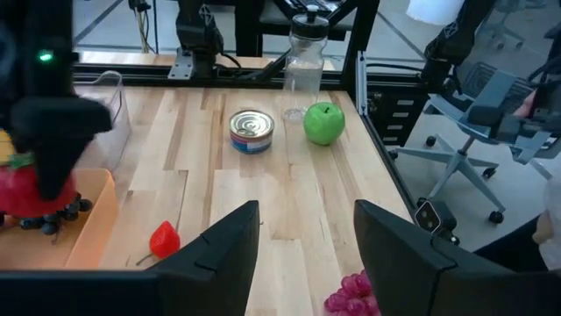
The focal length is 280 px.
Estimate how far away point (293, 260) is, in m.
0.386
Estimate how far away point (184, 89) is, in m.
0.676
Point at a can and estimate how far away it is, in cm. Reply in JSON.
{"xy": [252, 123], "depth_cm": 53.3}
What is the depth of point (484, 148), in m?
2.032
